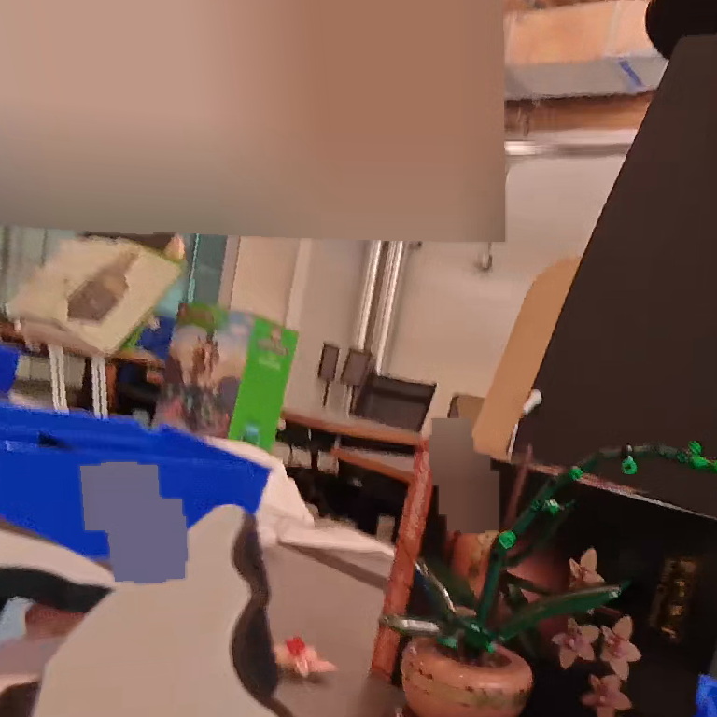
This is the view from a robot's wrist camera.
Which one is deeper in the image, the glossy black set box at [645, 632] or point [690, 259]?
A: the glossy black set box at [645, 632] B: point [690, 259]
B
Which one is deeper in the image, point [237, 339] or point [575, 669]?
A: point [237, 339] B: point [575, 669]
A
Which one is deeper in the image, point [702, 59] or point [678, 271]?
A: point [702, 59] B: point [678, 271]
A
